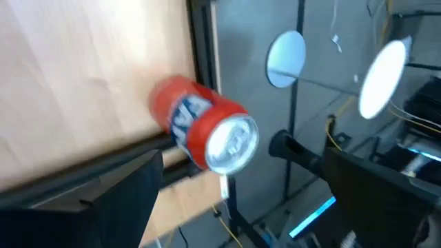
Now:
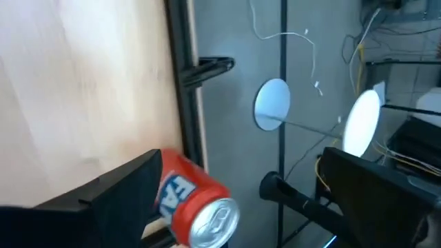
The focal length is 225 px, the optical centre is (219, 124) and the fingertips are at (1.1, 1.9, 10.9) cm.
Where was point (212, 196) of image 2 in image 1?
[229, 111]
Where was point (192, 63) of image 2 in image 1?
out of view
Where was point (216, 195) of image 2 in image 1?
[233, 111]
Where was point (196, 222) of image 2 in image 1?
[212, 137]
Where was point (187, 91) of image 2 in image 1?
[200, 5]
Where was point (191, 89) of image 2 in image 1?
[205, 3]
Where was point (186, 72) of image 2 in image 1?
out of view
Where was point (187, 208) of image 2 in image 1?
[203, 124]
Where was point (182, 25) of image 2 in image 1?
out of view
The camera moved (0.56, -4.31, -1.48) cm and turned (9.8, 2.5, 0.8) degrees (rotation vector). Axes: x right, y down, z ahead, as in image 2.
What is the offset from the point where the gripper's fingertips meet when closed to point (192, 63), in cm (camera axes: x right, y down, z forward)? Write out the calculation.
Same point in image 1: out of view, so can't triangulate
Estimated depth ≈ 28.0 cm
Right of the camera = (x − centre x) × depth / focal length = (192 − 219) × 28.0 / 225 = -3.4 cm
Down from the camera = (y − centre y) × depth / focal length = (63 − 124) × 28.0 / 225 = -7.6 cm
Offset = (right, down, depth) − fingertips = (-3.4, -7.6, 28.0) − (1.1, 1.9, 10.9) = (-4.5, -9.5, 17.1) cm
Between the fingers? no
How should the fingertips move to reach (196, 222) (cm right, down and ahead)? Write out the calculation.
Same point in image 1: (212, 137)
Lens distortion: small
Without the rotation = (212, 137) rotated by (-9.8, -2.5, -0.8) degrees = (202, 177)
Shift in y = 177 − 222 = -45 px
Pixels from centre = 177 − 124 = 53 px
Depth = (focal length × move down − pixels from centre × move ahead) / shift = (225 × (-4.31) − 53 × (-1.48)) / (-45) = (-969.75 − (-78.44)) / (-45) = -891.31 / (-45) = 19.8 cm
Right of the camera = (x − centre x) × depth / focal length = (196 − 219) × 19.8 / 225 = -2.0 cm
Down from the camera = (y − centre y) × depth / focal length = (222 − 124) × 19.8 / 225 = 8.6 cm
Offset = (right, down, depth) − fingertips = (-2.0, 8.6, 19.8) − (1.1, 1.9, 10.9) = (-3.1, 6.7, 8.9) cm
Between the fingers? no
